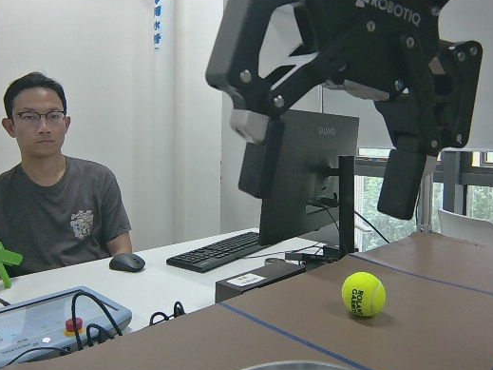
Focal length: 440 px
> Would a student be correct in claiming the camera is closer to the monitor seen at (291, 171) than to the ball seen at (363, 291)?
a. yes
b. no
b. no
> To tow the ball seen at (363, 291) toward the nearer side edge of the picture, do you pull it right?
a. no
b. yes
b. yes
